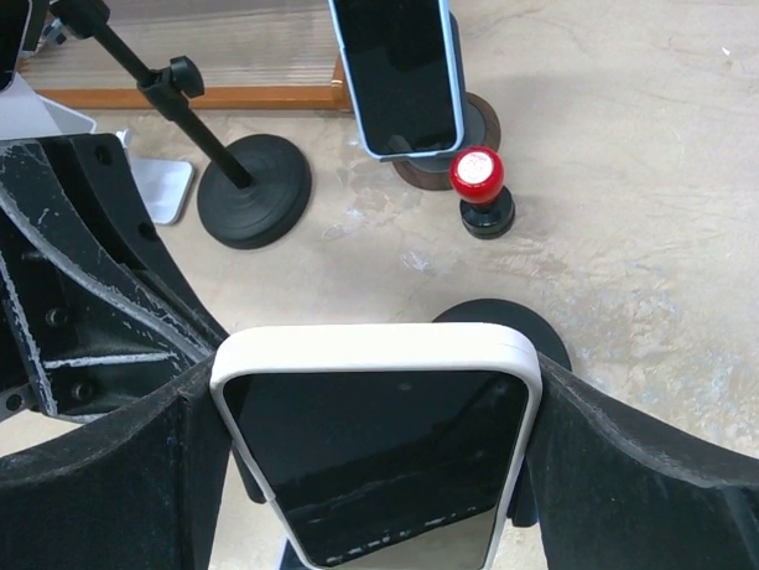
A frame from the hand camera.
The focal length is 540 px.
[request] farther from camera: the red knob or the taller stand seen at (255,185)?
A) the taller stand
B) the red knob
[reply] A)
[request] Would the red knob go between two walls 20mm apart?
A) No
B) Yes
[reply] A)
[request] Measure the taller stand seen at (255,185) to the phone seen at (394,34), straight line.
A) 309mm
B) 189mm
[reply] B)
